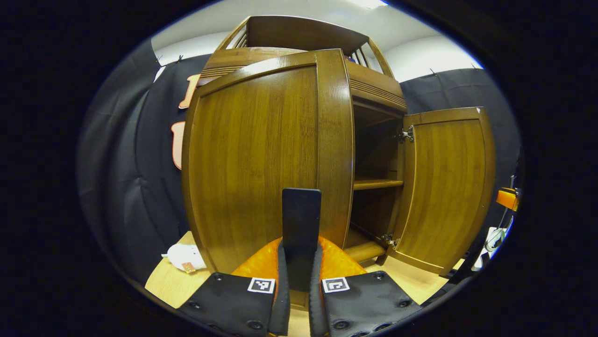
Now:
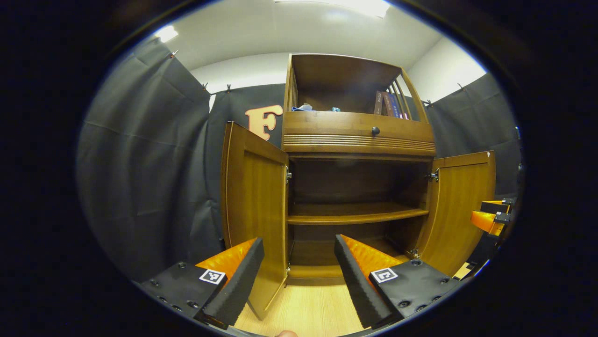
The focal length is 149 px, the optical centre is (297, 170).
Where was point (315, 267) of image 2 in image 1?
hidden
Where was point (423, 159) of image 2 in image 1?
[391, 113]
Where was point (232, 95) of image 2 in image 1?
[181, 64]
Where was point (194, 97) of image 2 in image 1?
[143, 69]
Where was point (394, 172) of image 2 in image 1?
hidden
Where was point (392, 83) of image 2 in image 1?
[356, 51]
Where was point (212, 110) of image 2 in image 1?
[157, 80]
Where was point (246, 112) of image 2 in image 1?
[188, 78]
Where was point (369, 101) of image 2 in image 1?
hidden
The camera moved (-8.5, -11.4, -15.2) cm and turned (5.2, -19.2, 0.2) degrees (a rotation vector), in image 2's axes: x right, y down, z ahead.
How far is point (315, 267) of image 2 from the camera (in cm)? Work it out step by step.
Same point in image 1: hidden, so can't triangulate
Depth: about 51.8 cm
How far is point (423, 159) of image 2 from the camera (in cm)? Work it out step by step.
Same point in image 1: (391, 113)
Lens distortion: too large to triangulate
Depth: about 39.9 cm
